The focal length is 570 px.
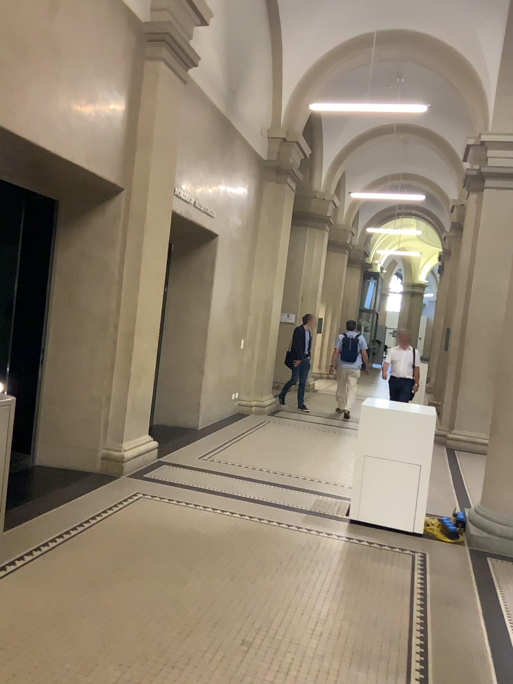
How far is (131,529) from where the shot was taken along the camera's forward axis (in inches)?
159

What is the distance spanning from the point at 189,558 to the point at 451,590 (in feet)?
5.51

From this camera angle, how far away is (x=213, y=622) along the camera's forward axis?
2.95 meters

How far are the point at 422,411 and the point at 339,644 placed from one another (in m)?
2.24

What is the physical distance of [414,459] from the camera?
4633 mm

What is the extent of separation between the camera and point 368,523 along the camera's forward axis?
4.64 meters

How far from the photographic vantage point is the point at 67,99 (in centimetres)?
439

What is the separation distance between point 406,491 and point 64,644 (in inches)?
116

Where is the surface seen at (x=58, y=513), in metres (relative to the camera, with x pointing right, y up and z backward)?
(-1.43, -1.30, -4.14)

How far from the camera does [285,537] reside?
13.9 feet

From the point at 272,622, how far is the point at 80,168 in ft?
12.0

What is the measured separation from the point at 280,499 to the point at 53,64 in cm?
390

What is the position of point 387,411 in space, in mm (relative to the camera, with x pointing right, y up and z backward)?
(1099, -641, -4734)

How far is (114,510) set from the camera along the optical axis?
4.35 meters

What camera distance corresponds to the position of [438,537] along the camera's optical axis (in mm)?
4539

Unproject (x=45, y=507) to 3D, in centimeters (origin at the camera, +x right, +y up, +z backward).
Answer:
(-156, -129, -422)

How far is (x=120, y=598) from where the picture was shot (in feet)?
10.1
